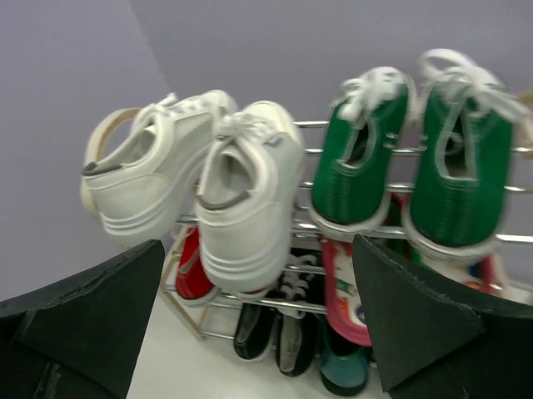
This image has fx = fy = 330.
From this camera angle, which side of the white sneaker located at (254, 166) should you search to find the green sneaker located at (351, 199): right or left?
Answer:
right
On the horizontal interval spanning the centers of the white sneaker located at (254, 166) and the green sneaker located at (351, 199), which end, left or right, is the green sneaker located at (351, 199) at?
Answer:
right
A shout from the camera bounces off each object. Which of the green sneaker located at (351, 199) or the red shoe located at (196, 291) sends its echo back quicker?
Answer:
the green sneaker
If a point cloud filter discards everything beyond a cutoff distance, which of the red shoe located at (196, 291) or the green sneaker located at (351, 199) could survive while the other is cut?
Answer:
the green sneaker
